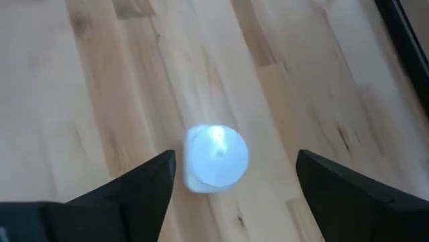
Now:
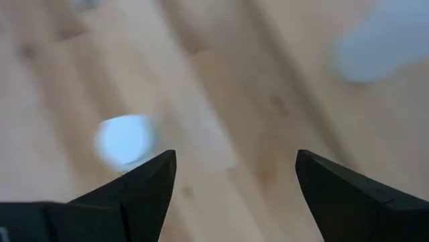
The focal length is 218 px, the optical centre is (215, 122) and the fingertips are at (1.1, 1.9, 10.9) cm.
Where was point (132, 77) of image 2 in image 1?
[195, 76]
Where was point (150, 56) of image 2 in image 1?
[218, 56]
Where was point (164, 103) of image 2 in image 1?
[228, 113]
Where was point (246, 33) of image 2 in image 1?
[318, 53]
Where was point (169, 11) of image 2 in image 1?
[243, 13]
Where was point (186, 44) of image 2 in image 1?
[256, 52]
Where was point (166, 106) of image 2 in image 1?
[230, 117]
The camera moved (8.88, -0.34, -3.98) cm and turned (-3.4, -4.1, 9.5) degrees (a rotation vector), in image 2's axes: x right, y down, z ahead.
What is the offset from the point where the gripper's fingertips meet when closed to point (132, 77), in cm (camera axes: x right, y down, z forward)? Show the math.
Match in image 1: (195, 76)
Lens distortion: small
Corrected for the turn = (195, 76) rotated by (3.4, 4.1, -9.5) degrees = (202, 65)
Parallax in x = 202 − 132 = 70 px
Pixels from centre = 202 − 215 = -13 px
Depth = (focal length × move right − pixels from centre × move ahead) ÷ parallax = (218 × 8.88 − (-13) × (-3.98)) ÷ 70 = (1935.84 − 51.74) ÷ 70 = 1884.1 ÷ 70 = 26.9 cm
Right of the camera = (x − centre x) × depth ÷ focal length = (132 − 215) × 26.9 ÷ 218 = -10.2 cm
Down from the camera = (y − centre y) × depth ÷ focal length = (77 − 122) × 26.9 ÷ 218 = -5.6 cm
Offset = (right, down, depth) − fingertips = (-10.2, -5.6, 26.9) − (1.1, 1.9, 10.9) = (-11.3, -7.5, 16.0) cm
Between the fingers? no
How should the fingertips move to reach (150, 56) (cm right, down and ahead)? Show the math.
Match in image 1: (218, 56)
Lens distortion: small
Corrected for the turn = (218, 56) rotated by (3.4, 4.1, -9.5) degrees = (222, 41)
Parallax in x = 222 − 150 = 72 px
Pixels from centre = 222 − 215 = 7 px
Depth = (focal length × move right − pixels from centre × move ahead) ÷ parallax = (218 × 8.88 − 7 × (-3.98)) ÷ 72 = (1935.84 − (-27.86)) ÷ 72 = 1963.7 ÷ 72 = 27.3 cm
Right of the camera = (x − centre x) × depth ÷ focal length = (150 − 215) × 27.3 ÷ 218 = -8.1 cm
Down from the camera = (y − centre y) × depth ÷ focal length = (56 − 122) × 27.3 ÷ 218 = -8.3 cm
Offset = (right, down, depth) − fingertips = (-8.1, -8.3, 27.3) − (1.1, 1.9, 10.9) = (-9.2, -10.2, 16.4) cm
Between the fingers? no
